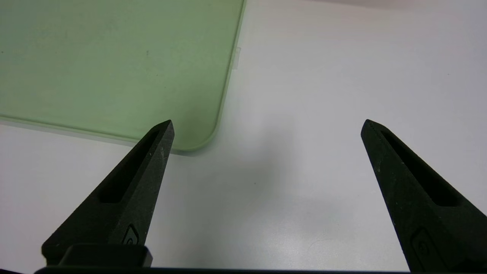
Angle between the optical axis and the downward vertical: 17 deg
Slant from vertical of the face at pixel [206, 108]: 90 deg
